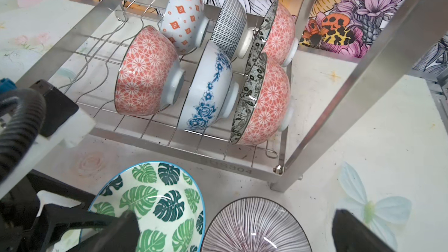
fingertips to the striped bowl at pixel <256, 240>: 17.5 centimeters
